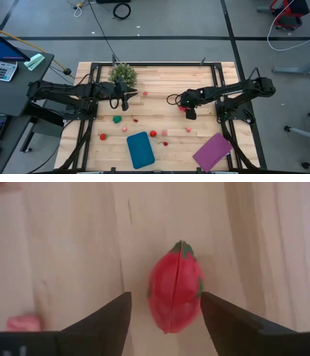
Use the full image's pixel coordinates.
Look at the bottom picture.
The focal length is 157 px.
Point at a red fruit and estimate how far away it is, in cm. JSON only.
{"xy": [175, 293], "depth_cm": 11.6}
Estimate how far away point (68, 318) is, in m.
0.164
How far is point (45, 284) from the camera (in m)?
0.162
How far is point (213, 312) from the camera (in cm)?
8.8
